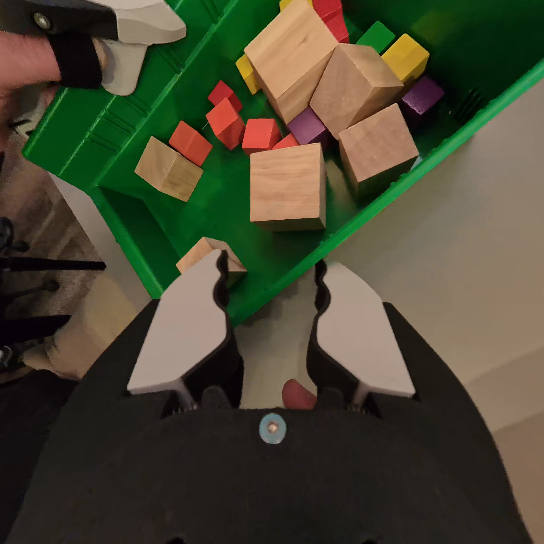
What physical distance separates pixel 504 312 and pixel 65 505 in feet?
0.78

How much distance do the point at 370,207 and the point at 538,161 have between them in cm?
15.4

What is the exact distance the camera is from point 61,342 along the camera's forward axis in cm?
32.7

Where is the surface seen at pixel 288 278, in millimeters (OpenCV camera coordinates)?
(9, 4, 122)

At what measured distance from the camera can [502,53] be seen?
4.88 inches

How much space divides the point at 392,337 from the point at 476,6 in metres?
0.18

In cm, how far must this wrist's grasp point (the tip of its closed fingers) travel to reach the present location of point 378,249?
10.0

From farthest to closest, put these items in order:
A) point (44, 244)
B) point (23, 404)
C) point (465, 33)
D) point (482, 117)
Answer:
point (44, 244) → point (23, 404) → point (465, 33) → point (482, 117)

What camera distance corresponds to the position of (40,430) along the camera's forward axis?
9.07 inches

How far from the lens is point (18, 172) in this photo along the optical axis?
1524 millimetres

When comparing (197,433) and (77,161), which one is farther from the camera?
(77,161)

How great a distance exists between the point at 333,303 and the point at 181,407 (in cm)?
6.1

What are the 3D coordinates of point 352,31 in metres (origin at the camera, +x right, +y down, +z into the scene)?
(0.067, -0.202, 0.191)

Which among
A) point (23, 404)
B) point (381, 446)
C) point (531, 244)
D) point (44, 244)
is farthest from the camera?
point (44, 244)

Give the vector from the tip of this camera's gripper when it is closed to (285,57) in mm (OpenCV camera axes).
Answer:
(9, -140, 16)

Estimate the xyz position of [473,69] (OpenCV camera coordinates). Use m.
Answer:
(0.124, -0.125, 0.141)

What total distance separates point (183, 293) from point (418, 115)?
19.5 centimetres

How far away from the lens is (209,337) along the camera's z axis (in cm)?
7.4

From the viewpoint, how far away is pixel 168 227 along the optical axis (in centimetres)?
25.4

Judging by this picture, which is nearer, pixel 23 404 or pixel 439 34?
pixel 439 34

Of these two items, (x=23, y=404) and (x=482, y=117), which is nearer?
(x=482, y=117)

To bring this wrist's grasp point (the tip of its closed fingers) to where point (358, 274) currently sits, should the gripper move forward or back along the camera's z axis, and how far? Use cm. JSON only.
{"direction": "forward", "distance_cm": 5.1}

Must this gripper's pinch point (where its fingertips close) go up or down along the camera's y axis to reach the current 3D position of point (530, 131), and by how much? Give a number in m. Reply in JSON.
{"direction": "up", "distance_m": 0.087}

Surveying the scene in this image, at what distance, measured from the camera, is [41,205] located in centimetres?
144.0

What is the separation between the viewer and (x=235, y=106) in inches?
8.58

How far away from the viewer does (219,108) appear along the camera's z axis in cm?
20.3

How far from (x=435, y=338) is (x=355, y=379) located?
15.6cm
